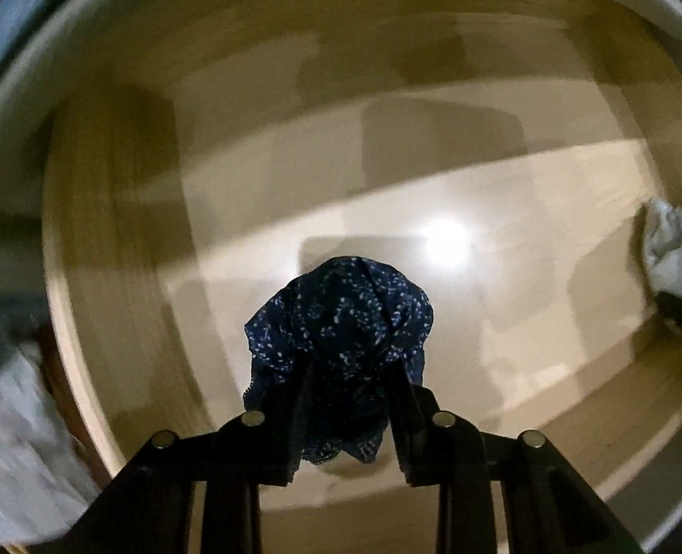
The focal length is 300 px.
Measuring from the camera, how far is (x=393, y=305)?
11.1 cm

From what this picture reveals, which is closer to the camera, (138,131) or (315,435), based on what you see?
(315,435)

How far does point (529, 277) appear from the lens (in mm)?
151

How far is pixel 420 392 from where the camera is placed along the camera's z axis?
0.089 meters

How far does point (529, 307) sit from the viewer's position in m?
0.150

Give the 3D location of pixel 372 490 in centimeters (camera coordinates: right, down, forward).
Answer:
(1.9, 13.1, 15.1)

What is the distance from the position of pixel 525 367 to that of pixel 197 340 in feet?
0.631

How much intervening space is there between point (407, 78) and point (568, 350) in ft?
0.655

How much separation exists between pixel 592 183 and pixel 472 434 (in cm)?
19.6

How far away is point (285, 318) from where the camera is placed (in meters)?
0.122

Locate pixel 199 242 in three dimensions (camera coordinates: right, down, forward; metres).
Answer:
(-0.080, -0.020, 0.158)

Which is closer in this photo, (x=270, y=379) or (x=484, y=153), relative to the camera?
(x=270, y=379)

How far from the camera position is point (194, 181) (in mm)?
160

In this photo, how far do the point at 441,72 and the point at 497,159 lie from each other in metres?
0.068

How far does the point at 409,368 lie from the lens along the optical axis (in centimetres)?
11.1

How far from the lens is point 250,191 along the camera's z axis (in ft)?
0.518

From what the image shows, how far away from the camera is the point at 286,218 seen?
0.514 ft

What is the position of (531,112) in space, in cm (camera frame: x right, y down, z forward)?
(12.8, -11.2, 15.2)

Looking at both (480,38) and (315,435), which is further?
(480,38)

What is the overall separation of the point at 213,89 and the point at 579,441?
336 millimetres

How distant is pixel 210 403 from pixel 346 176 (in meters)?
0.151
